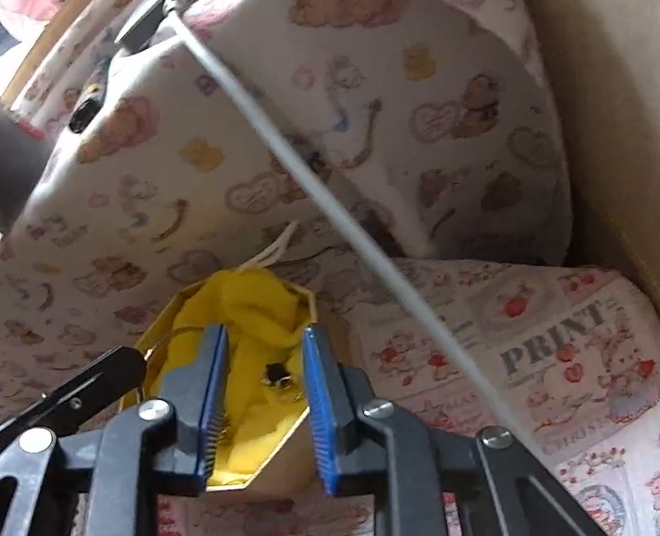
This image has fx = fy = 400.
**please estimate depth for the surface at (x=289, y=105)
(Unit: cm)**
14.3 cm

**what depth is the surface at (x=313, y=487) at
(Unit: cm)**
16.8 cm

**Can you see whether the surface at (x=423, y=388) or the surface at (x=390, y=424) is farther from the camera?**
the surface at (x=423, y=388)

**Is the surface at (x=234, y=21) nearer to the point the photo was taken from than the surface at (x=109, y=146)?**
yes

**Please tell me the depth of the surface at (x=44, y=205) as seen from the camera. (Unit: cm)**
16.3 cm

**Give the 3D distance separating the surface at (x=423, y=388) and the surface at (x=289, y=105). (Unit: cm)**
13.6 cm

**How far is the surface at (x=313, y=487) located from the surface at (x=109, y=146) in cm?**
18.3 cm

